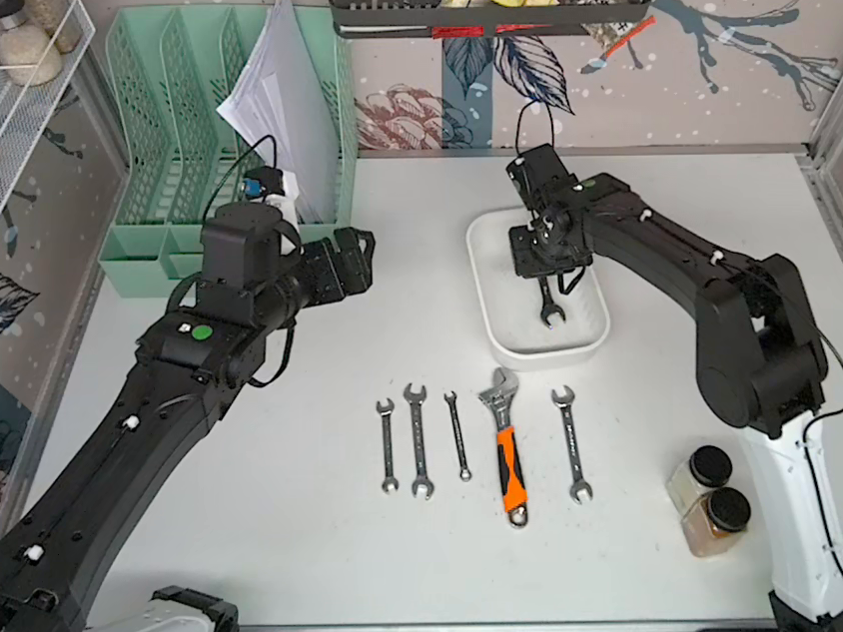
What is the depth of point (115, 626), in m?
0.554
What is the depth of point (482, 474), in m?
0.885
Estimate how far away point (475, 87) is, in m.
1.204
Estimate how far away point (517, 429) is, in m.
0.921
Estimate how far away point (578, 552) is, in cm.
83.7
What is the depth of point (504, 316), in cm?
102.2
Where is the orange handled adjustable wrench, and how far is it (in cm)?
(515, 503), 85.7 cm
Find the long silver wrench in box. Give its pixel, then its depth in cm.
(580, 486), 87.3 cm
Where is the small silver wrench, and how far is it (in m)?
(390, 485), 0.875 m
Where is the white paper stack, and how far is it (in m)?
(283, 98), 0.952 m
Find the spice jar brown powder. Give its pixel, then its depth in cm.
(714, 521), 75.5 cm
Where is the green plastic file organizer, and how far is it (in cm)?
(171, 71), 104.3 cm
